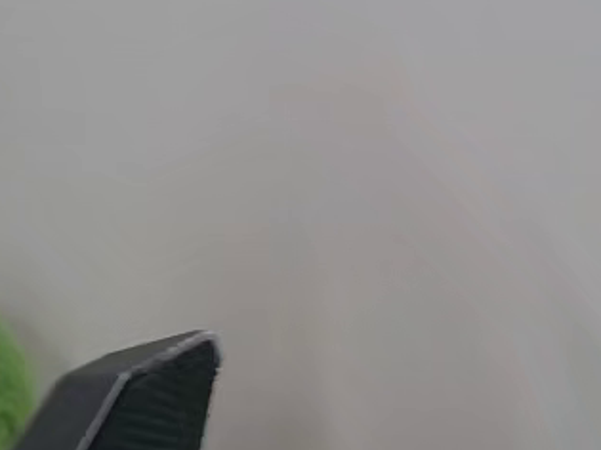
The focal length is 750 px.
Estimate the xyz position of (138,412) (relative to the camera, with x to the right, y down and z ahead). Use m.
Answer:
(-0.016, 0.019, 0.075)

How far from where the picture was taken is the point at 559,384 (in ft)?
0.54

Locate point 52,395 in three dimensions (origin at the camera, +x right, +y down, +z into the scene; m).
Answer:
(-0.024, 0.017, 0.074)

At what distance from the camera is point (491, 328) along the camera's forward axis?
0.17 metres

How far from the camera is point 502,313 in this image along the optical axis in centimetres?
17.9

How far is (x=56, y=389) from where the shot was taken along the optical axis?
75 mm

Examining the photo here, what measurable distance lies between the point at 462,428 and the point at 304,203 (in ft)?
0.23

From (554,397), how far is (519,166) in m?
0.08

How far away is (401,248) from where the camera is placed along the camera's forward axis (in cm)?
18.7

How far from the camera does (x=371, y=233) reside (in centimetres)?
18.9

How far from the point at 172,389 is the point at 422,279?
0.10 meters

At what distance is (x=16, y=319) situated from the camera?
0.15 m

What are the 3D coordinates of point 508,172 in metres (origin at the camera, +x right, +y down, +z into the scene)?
(0.062, -0.016, 0.219)

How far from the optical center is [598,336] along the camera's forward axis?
17.9 cm

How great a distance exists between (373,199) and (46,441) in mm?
140

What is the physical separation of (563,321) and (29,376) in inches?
4.82

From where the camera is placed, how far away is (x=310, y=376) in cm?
15.1
